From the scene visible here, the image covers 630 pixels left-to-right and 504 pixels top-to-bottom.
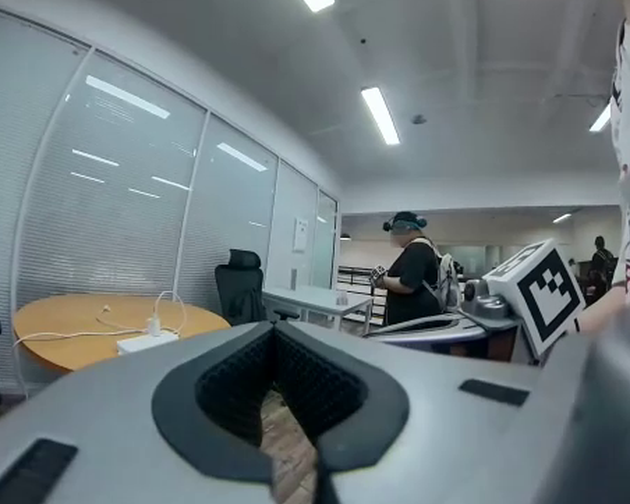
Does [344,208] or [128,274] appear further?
[344,208]

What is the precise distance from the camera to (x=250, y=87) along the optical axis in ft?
6.103

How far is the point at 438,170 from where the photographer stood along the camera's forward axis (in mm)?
3967

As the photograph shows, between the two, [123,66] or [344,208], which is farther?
[344,208]

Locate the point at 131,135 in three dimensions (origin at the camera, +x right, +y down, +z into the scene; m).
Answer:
(-1.224, -0.773, 0.943)

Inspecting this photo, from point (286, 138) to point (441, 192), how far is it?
3.017 m

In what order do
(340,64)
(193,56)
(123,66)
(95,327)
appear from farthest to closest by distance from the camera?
1. (340,64)
2. (193,56)
3. (123,66)
4. (95,327)

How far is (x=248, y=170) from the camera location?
1962 mm

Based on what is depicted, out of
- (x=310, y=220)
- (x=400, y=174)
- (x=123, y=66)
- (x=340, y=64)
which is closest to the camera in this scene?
(x=123, y=66)

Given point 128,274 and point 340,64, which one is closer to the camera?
point 128,274

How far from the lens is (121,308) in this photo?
32.05 inches

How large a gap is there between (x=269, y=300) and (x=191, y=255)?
3.050ft

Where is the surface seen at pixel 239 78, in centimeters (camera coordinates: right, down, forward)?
(-75.4, -187.9, 170.1)

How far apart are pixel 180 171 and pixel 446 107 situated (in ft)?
12.171

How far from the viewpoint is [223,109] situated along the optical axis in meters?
1.599

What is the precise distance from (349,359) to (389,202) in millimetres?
4248

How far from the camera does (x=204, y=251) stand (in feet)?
5.190

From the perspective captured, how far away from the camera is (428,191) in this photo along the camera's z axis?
3.762 metres

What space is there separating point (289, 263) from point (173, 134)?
1.973 metres

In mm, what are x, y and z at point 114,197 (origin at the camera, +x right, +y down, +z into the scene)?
(-1256, -317, 927)

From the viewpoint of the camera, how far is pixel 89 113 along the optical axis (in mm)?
655

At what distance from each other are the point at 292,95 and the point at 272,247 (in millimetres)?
2181

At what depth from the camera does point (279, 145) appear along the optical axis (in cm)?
239.9
